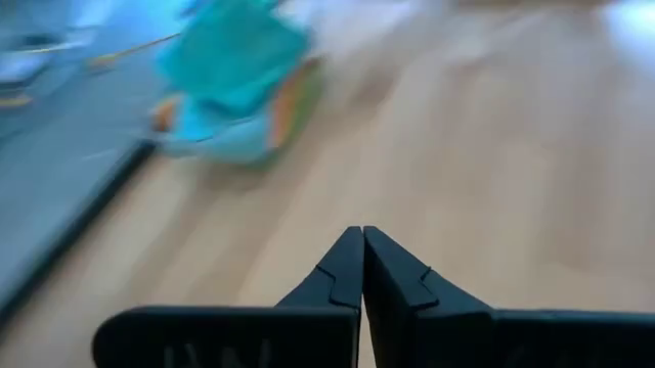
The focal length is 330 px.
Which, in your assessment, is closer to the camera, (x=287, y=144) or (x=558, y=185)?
(x=558, y=185)

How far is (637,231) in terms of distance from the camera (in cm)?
27.2

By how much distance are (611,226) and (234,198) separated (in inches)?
14.84

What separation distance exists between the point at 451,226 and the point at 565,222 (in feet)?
0.31

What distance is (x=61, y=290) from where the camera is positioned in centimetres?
39.7

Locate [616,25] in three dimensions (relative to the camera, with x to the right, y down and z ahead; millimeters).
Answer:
(343, -195, 393)

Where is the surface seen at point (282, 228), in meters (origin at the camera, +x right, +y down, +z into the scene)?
(-0.052, 0.045, 0.363)

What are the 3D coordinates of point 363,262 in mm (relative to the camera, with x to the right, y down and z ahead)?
(8, 19, 83)

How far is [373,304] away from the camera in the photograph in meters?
0.09

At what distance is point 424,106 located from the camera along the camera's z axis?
0.40m

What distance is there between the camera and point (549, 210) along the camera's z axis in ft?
0.98

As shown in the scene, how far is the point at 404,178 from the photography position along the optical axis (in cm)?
35.7

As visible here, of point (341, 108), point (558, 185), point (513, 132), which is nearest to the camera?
point (558, 185)

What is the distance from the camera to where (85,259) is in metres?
0.41

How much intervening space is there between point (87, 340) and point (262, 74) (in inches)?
13.93

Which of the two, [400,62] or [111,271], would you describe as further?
[400,62]

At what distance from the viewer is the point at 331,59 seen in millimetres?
497

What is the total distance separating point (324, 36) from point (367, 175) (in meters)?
0.29

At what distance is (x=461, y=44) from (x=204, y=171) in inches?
15.11

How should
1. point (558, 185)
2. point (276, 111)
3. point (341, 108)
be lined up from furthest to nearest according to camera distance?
point (341, 108) > point (276, 111) > point (558, 185)

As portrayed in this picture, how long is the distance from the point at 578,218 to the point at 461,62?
9.37 inches

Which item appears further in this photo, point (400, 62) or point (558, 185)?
point (400, 62)

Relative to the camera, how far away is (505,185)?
0.32 meters
